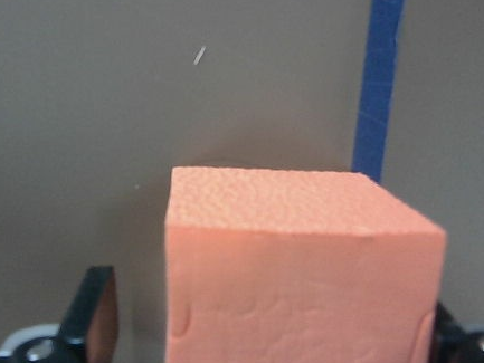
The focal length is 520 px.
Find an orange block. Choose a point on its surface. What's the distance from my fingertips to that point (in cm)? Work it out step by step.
Where the fingertips would meet: pixel (247, 288), depth ≈ 15.9 cm
Orange block: pixel (304, 274), depth ≈ 11.2 cm
Ahead = object depth - fingertip depth = 11.2 - 15.9 = -4.7 cm
Right of the fingertips ≈ 0.9 cm
Down from the fingertips ≈ -1.4 cm
Straight-line distance = sqrt(ahead^2 + right^2 + down^2) = sqrt((-4.7)^2 + 0.9^2 + (-1.4)^2) = 5.0 cm
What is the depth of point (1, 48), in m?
0.155
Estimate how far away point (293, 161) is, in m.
0.165
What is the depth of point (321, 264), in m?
0.112
